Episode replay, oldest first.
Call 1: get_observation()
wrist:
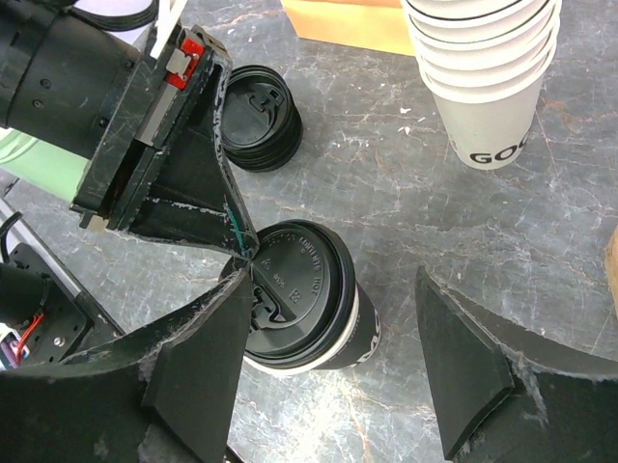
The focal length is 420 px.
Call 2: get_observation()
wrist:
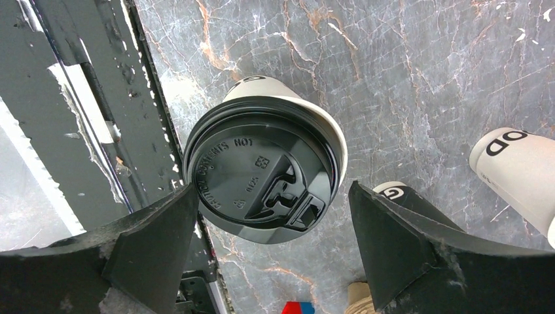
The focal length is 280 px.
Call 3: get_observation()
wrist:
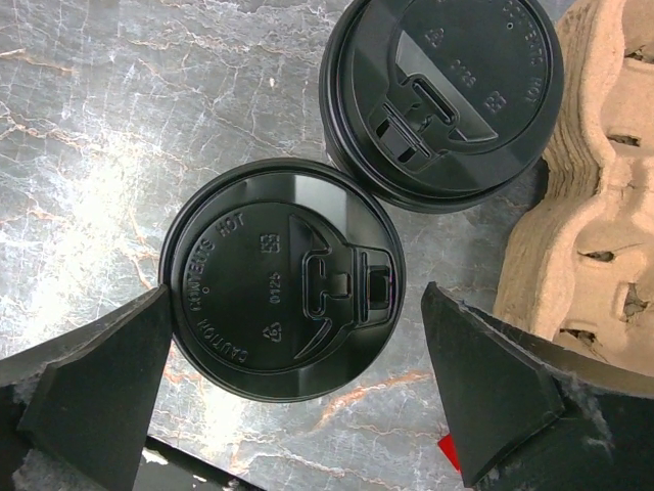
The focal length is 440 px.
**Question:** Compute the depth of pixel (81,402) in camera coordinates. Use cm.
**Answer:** 8.4 cm

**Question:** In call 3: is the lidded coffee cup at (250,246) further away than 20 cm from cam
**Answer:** no

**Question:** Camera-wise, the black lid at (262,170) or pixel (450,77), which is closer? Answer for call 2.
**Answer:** the black lid at (262,170)

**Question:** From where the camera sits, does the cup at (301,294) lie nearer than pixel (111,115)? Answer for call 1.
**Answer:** no

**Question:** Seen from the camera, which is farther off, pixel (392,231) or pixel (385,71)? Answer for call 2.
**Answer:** pixel (385,71)

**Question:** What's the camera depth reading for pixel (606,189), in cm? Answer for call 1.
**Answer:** 31.1 cm

